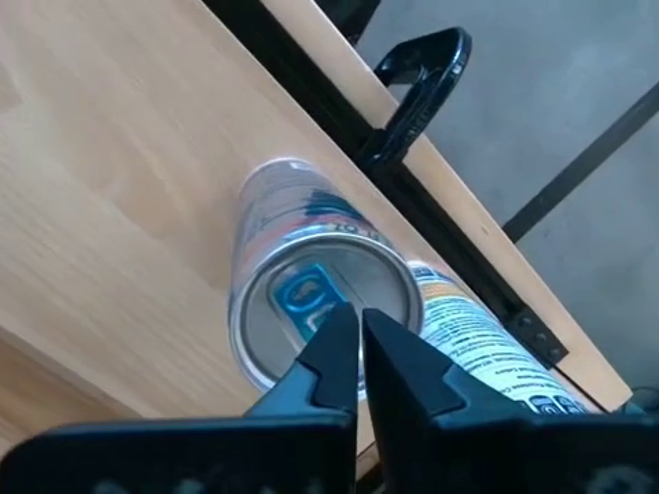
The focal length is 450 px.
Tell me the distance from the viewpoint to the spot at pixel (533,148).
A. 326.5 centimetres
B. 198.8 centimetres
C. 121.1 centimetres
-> C
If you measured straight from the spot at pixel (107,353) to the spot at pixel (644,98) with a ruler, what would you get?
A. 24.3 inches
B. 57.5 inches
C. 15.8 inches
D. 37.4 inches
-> B
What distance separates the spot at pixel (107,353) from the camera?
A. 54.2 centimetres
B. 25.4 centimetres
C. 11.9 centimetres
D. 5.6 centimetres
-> B
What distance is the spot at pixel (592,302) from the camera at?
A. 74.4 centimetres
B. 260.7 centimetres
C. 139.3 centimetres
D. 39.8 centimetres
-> C
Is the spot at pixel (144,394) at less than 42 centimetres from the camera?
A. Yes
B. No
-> A
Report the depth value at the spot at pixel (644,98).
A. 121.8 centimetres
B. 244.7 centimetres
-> A
